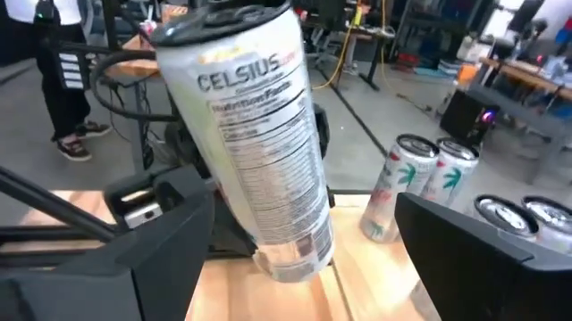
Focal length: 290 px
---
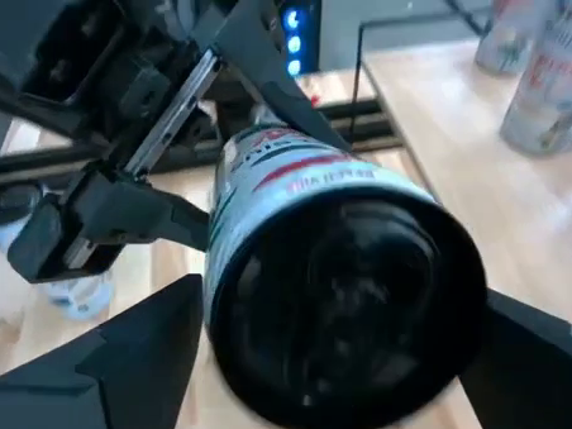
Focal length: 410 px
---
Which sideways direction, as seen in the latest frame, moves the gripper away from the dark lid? right
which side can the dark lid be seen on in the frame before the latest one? right
